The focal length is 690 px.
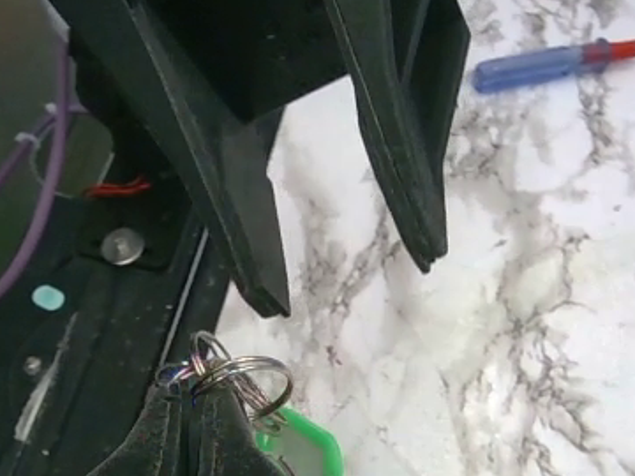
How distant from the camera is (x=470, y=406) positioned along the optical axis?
404 millimetres

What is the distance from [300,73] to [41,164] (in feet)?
1.200

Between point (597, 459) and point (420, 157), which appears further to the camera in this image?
point (597, 459)

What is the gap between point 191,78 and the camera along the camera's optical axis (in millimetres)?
180

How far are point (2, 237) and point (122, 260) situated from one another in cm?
9.8

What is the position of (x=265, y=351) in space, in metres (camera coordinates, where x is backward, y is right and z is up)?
(-0.425, -0.032, -0.071)

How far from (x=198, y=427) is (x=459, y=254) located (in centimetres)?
37.2

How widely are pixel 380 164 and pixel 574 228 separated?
1.173 ft

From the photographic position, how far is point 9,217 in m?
0.488

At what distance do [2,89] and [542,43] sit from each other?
43.7cm

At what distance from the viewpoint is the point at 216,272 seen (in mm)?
465

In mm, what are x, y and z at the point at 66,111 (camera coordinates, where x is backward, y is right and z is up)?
(-533, -196, 99)

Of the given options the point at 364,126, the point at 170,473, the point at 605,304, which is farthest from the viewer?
the point at 605,304

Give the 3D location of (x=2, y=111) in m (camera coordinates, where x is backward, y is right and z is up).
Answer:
(-0.551, -0.257, 0.104)

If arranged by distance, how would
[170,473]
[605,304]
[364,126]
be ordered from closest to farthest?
[170,473] → [364,126] → [605,304]

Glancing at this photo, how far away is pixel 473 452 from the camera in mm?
388

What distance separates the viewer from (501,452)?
389 mm

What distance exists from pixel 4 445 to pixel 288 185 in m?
0.258

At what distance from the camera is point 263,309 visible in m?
0.175

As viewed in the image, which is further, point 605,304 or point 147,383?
point 605,304

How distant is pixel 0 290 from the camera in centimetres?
44.6

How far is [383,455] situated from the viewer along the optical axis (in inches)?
15.23

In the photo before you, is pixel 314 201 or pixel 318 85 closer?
pixel 318 85
